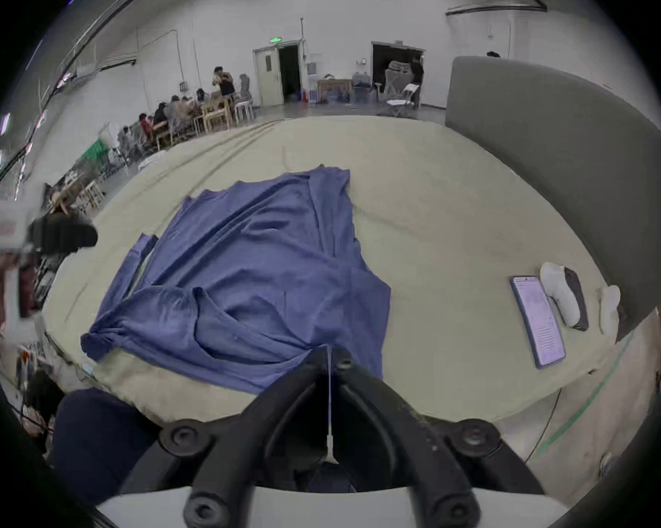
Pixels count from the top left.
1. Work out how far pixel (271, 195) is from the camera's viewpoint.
approx. 43.6 cm
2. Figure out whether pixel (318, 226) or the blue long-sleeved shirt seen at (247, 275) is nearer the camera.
the blue long-sleeved shirt seen at (247, 275)
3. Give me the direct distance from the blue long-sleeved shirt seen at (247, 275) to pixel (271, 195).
approx. 21.7 cm
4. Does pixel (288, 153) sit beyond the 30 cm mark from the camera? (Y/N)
Y
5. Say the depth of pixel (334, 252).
approx. 32.4 cm
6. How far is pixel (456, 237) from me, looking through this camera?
approx. 34.1 cm
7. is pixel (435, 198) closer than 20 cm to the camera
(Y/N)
N
